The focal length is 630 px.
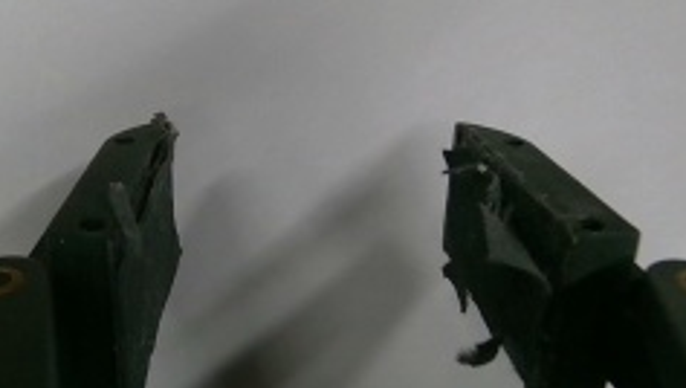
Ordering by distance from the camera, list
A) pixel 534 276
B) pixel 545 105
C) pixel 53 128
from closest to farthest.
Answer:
1. pixel 534 276
2. pixel 53 128
3. pixel 545 105

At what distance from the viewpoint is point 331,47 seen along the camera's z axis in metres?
0.130

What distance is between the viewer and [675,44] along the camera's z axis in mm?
149

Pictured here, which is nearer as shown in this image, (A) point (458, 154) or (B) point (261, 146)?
(A) point (458, 154)

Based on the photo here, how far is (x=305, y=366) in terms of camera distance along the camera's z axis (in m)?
0.110

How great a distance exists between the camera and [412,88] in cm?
13.1

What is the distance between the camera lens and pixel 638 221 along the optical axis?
0.438ft

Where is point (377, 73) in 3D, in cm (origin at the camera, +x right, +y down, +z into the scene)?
(0.7, -2.5, 13.0)

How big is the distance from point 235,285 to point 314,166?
0.027 m

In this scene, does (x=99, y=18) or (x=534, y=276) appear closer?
(x=534, y=276)

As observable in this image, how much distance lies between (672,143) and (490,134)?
0.216ft

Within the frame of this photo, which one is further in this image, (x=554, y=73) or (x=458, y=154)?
(x=554, y=73)

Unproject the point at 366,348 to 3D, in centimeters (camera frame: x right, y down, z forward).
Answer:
(0.4, 2.7, 11.4)

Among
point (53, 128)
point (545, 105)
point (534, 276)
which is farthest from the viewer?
point (545, 105)

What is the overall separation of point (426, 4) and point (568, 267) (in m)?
0.082

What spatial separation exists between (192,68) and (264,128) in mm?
19

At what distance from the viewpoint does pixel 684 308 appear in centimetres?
6.8

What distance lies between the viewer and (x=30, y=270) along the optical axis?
0.209 feet

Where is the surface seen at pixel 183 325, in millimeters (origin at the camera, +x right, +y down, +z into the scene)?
(-28, 23, 108)

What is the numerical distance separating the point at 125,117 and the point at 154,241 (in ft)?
0.148

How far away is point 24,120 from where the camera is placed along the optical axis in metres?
0.112

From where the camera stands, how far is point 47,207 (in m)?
0.108

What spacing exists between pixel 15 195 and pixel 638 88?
130mm
